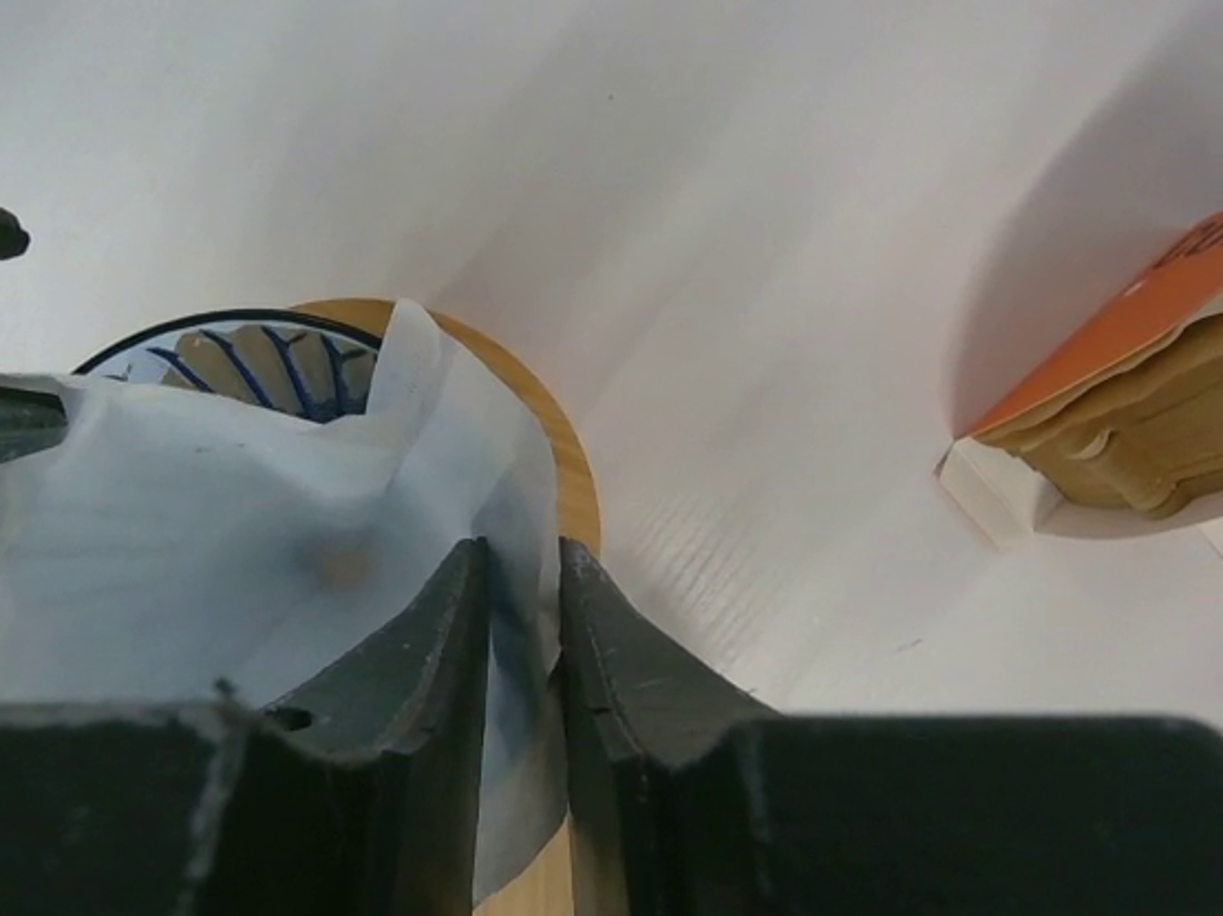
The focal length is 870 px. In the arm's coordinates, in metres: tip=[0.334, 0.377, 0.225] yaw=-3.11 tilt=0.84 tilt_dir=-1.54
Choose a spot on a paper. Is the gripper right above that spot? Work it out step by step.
Paper: pixel (166, 555)
Spot straight below the gripper: (519, 557)
Gap right in the image ≈ -0.070 m
Gap up in the image ≈ -0.003 m
Image right, in the arm's axes = (cos(yaw), sin(yaw)) = (cos(-3.11), sin(-3.11)) = (-1.000, -0.032)
Image up, in the arm's axes = (-sin(yaw), cos(yaw)) = (0.032, -1.000)
Move = gap right × image right + gap up × image up = -0.070 × (-1.000, -0.032) + (-0.003) × (0.032, -1.000) = (0.070, 0.005) m
Target = tip + move = (0.334, 0.377) + (0.070, 0.005) = (0.404, 0.382) m
Distance to move = √(0.070² + 0.005²) = 0.070 m
Lined up (within 0.02 m)? 0.070 ≥ 0.02, so no
